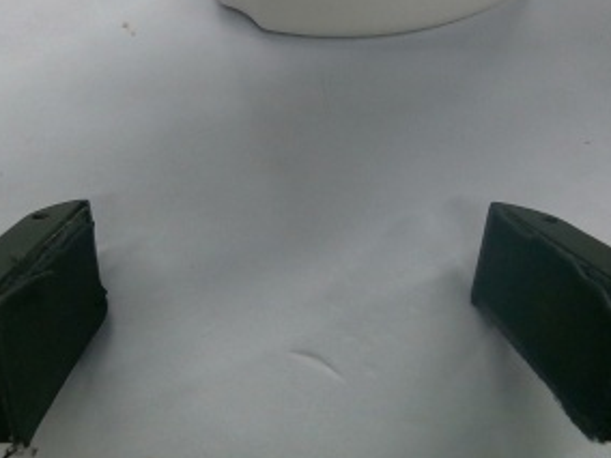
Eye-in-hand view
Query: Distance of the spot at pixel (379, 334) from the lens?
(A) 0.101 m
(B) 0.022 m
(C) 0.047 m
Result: A
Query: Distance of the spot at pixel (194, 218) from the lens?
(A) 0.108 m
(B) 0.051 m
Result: A
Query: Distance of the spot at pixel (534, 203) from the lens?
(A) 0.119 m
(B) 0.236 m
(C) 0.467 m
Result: A
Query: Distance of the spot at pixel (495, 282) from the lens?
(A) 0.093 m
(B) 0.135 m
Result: A
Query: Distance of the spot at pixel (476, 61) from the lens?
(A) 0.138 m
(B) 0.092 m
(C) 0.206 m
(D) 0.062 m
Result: A
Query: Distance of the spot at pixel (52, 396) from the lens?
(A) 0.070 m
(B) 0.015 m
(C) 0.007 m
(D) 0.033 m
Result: A
